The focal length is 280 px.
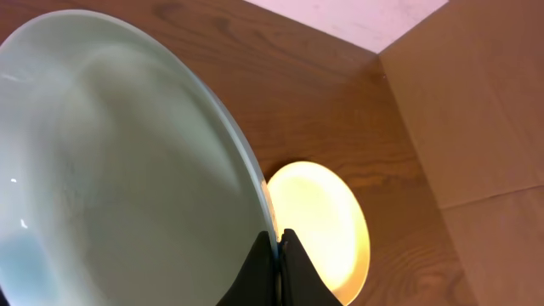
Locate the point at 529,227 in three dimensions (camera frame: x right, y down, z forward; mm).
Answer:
(453, 131, 476)

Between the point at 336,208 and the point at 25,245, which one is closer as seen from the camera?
the point at 25,245

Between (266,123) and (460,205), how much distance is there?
0.45 meters

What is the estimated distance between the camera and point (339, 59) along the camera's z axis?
61.0 centimetres

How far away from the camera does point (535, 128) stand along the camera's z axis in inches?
18.73

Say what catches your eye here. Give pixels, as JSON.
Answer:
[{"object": "pale mint plate", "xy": [111, 170]}]

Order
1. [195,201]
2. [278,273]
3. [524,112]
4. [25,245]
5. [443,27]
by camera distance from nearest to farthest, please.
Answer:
1. [278,273]
2. [195,201]
3. [25,245]
4. [524,112]
5. [443,27]

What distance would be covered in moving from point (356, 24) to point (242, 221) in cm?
63.0

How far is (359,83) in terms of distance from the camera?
616mm

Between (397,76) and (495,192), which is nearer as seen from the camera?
(495,192)

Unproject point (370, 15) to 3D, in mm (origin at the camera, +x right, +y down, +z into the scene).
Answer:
(220, -297, 597)

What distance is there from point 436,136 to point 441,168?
0.07 meters

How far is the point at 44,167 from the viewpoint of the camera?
14.1 cm

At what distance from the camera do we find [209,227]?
0.12m

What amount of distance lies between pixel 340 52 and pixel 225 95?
1.183ft

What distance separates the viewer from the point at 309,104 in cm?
48.2

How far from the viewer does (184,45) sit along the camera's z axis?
37.7cm

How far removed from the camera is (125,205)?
0.13m
